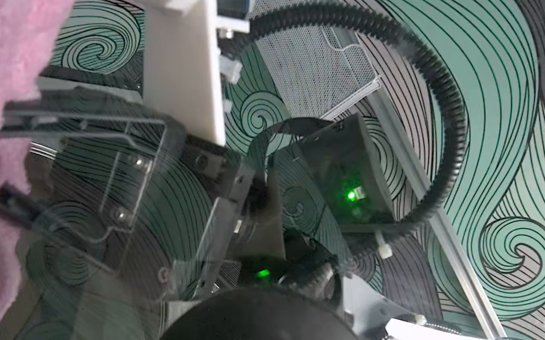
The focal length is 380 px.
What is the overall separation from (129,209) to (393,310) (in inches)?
8.15

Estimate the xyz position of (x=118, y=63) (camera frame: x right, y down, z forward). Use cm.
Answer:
(-30.2, -19.0, 78.0)

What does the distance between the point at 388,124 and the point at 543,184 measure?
0.26 meters

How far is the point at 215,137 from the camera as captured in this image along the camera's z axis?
0.18 m

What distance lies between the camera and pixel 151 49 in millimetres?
182

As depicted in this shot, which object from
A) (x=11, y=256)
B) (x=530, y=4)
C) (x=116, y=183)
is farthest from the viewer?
(x=530, y=4)

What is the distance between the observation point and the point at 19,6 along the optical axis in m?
0.11

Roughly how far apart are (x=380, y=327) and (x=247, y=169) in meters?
0.17

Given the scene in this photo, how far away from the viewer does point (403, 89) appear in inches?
27.10

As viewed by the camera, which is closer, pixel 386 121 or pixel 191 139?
pixel 191 139

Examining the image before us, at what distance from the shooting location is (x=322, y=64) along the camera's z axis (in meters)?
0.68

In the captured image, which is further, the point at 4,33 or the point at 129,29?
the point at 129,29

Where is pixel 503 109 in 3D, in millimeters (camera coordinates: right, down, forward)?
(367, -85, 638)

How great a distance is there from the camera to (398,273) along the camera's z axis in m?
0.71

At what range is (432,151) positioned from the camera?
0.68m

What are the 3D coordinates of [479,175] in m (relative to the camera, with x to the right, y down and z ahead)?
(0.346, 0.013, 0.653)

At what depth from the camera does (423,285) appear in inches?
27.22

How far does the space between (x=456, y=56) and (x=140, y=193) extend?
25.31 inches

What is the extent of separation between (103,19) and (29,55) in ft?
2.06

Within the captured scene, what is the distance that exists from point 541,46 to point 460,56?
108mm

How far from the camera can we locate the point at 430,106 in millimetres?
675

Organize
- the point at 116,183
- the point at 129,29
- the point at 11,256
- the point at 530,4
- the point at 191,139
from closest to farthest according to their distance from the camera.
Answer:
1. the point at 11,256
2. the point at 116,183
3. the point at 191,139
4. the point at 530,4
5. the point at 129,29
